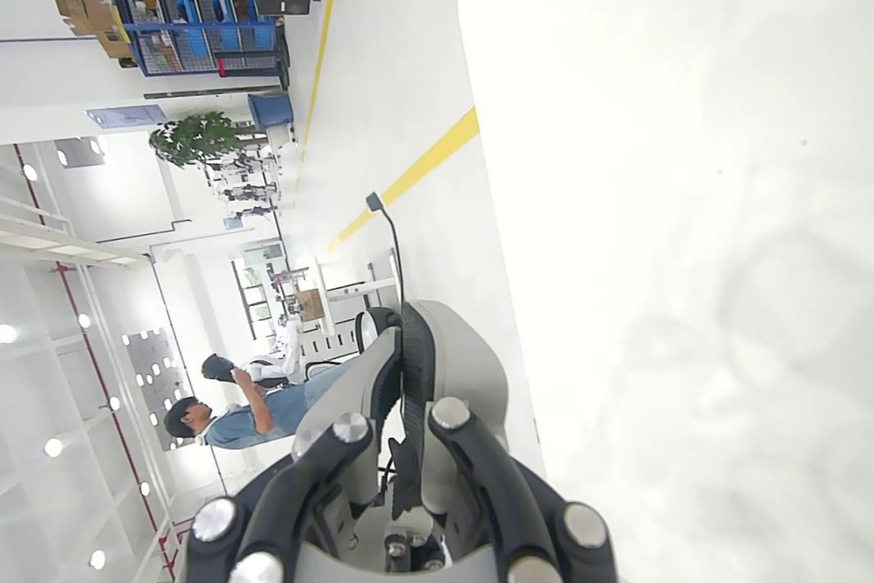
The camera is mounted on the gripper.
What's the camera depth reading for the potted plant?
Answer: 4.72 metres
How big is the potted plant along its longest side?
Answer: 1.13 metres
